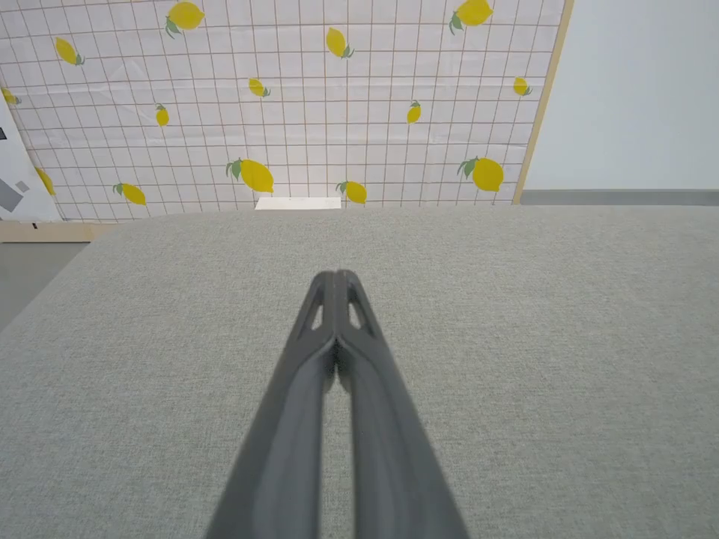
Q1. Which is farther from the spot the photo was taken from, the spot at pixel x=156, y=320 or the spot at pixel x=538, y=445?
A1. The spot at pixel x=156, y=320.

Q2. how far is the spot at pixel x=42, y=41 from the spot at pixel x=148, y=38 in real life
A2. 230 millimeters.

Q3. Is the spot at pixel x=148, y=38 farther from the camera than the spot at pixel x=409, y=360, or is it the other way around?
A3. The spot at pixel x=148, y=38.

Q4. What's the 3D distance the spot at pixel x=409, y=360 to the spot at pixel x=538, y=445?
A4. 87 millimeters.

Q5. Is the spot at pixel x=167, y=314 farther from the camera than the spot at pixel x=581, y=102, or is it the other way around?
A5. The spot at pixel x=581, y=102.

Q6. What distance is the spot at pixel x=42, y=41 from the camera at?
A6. 665 millimeters.

